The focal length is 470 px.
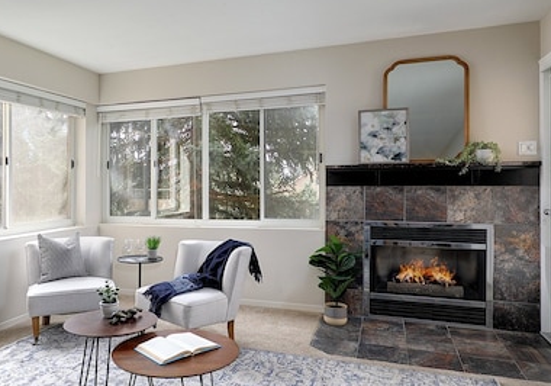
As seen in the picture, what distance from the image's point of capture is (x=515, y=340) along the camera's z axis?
13.0 ft

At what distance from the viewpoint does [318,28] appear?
417 cm

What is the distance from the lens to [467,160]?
168 inches

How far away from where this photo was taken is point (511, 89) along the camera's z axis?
4.39m

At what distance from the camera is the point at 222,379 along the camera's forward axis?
2.90m

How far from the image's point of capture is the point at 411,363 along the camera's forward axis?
11.0ft

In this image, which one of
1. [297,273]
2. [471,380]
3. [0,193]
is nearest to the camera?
[471,380]

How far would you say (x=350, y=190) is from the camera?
15.1ft

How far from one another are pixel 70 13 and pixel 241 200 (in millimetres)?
2414

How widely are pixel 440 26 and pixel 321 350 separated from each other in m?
2.85

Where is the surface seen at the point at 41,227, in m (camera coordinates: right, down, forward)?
(-2.37, 0.34, 4.50)

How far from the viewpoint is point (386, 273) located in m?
4.61

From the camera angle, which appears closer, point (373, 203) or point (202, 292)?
point (202, 292)

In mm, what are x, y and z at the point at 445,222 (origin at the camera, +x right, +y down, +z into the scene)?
(1456, 277, 4404)

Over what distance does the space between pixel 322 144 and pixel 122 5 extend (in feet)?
7.50

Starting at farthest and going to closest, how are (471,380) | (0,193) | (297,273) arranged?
(297,273), (0,193), (471,380)

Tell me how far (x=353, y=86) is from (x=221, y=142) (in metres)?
1.44

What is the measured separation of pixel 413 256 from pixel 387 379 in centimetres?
177

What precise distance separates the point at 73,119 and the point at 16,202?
4.28ft

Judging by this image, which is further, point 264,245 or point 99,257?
point 264,245

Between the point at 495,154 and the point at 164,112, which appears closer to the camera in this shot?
the point at 495,154

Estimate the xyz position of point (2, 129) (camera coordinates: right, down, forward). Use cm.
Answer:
(-251, -59, 410)

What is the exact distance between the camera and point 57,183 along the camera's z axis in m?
4.86
